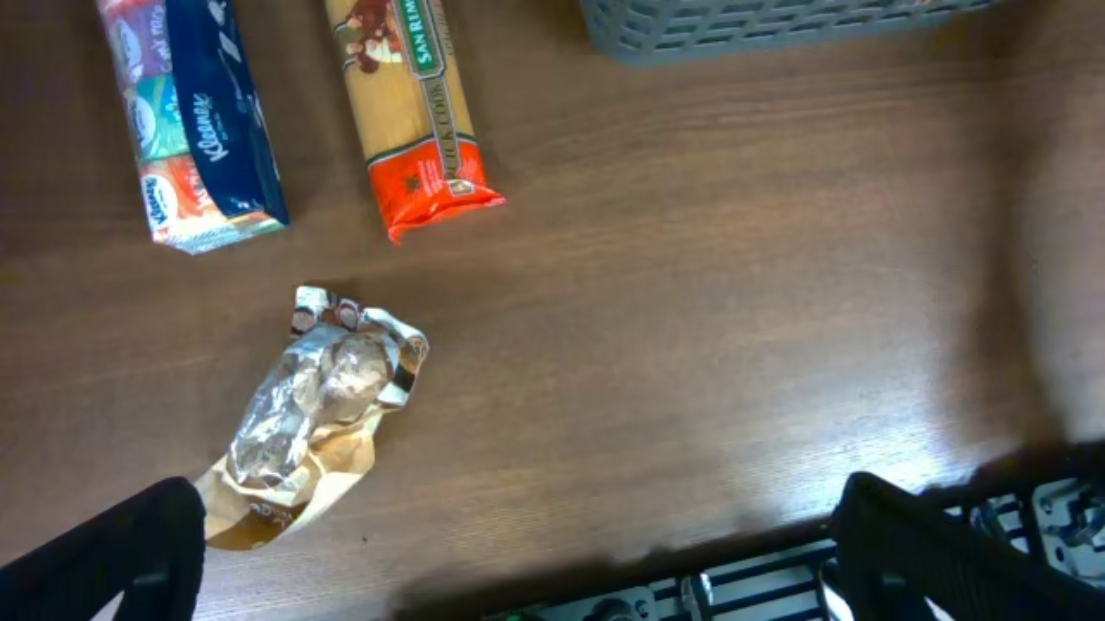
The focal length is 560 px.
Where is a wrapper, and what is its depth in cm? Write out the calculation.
Pixel: (339, 380)
Opposite edges: (245, 549), (371, 309)
Size in the image = √((371 - 245)² + (549 - 309)²) = 271 px
Real size ≈ 18.0 cm
Distance = focal length × real size / size in the image = 560 × 18.0 / 271 = 37.2 cm
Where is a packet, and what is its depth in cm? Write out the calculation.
Pixel: (213, 197)
Opposite edges: (132, 130), (258, 100)
Size in the image = √((258 - 132)² + (130 - 100)²) = 130 px
Real size ≈ 8.3 cm
Distance = focal length × real size / size in the image = 560 × 8.3 / 130 = 35.8 cm
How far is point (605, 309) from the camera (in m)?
0.435
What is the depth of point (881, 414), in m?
0.448
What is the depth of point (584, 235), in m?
0.438
